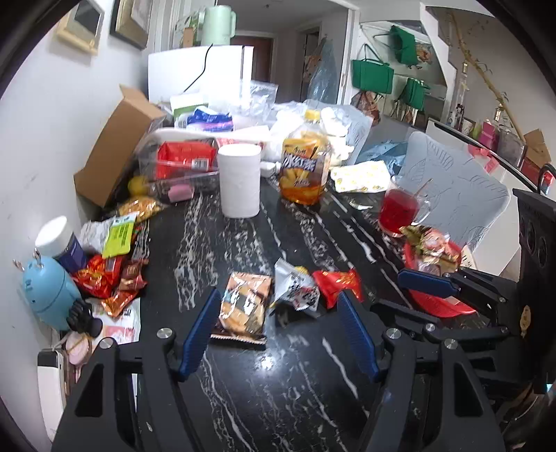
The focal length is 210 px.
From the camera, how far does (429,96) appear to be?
2.257 m

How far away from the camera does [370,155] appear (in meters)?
1.553

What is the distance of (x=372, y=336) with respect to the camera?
0.072 metres

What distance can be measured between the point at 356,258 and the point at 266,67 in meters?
3.972

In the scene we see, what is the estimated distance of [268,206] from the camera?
0.447 meters

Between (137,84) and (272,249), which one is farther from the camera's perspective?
(137,84)

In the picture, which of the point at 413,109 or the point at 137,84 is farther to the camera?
the point at 413,109

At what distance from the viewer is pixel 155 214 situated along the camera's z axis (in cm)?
39.4

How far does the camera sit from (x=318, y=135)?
377 mm

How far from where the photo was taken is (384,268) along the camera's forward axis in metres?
0.333

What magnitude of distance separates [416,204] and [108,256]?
1.755 ft

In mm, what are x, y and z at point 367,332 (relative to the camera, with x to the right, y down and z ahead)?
(37, 40, 76)

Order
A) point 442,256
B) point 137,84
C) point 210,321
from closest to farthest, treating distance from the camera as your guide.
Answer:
point 210,321 < point 442,256 < point 137,84

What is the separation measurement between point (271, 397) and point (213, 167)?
45.6 centimetres

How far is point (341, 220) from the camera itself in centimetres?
43.0

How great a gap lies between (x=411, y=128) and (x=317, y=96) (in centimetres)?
100.2

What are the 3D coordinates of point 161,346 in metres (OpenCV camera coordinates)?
(-0.042, 0.040, 0.062)

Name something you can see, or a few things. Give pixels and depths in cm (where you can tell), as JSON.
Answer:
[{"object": "red basket", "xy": [441, 308], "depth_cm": 23.4}, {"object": "white-lidded jar", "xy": [57, 240]}, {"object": "iced tea bottle", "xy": [306, 163], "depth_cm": 39.9}, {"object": "chair", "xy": [452, 195], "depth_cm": 51.6}, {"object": "paper roll", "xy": [240, 181], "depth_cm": 35.8}, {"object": "orange cracker packet", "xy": [243, 306], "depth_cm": 24.0}]
